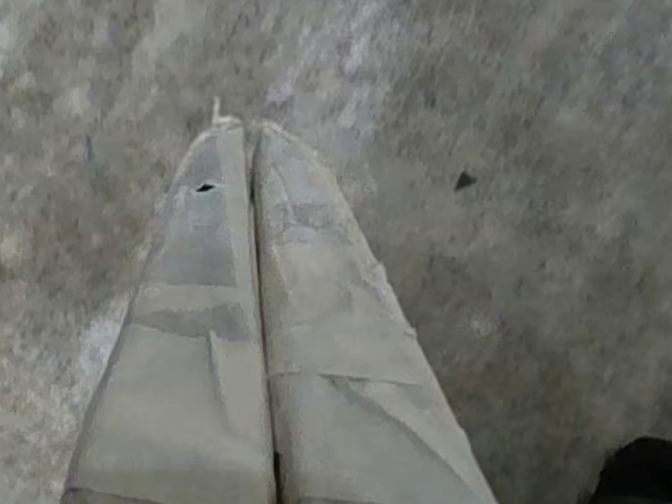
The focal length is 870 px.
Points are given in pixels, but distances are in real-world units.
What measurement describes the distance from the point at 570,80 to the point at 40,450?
43.2 cm

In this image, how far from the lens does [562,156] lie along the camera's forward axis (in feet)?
2.024

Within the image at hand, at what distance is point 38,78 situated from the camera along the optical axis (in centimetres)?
53.8

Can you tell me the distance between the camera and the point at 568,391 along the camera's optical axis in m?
0.628

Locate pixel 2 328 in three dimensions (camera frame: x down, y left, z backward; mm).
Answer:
(52, 220, -543)

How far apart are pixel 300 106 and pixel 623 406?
298 millimetres

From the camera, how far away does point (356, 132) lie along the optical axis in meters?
0.586

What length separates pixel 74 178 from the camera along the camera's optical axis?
54.7 centimetres

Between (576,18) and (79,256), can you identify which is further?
(576,18)

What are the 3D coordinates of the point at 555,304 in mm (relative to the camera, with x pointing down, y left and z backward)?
(34, -142, -622)

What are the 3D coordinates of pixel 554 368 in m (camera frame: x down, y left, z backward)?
(0.077, -0.141, -0.625)

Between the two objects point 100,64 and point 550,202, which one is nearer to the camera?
point 100,64

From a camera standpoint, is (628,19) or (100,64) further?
(628,19)

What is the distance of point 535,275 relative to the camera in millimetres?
618

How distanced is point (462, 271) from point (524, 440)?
122 millimetres

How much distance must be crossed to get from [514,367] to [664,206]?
15.0cm

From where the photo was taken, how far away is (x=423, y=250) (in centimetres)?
60.1

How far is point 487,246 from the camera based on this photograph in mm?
610

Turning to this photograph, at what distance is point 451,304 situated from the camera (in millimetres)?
607

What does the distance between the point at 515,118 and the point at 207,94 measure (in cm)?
20.8

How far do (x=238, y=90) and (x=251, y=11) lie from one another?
5.3 centimetres
